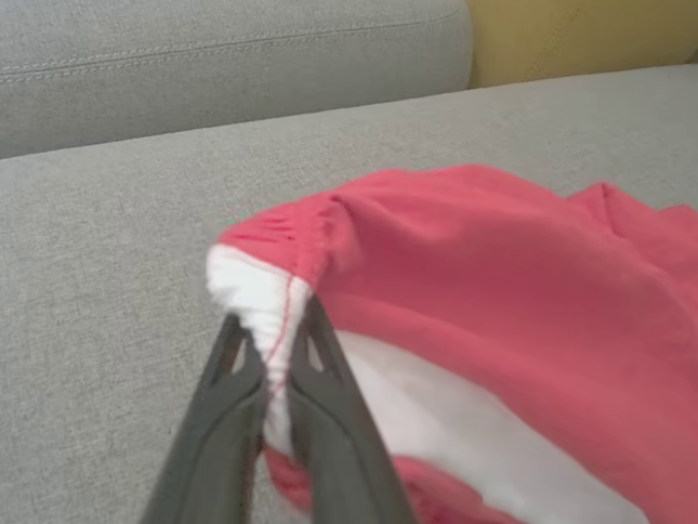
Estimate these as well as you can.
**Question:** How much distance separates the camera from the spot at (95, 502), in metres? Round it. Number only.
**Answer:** 0.17

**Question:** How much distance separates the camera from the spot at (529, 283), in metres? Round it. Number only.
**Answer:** 0.13

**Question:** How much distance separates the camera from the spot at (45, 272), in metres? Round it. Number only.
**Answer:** 0.22

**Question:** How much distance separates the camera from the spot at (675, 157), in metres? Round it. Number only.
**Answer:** 0.39

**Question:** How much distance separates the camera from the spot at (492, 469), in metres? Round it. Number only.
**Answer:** 0.13

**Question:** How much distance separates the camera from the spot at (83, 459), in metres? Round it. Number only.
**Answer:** 0.18

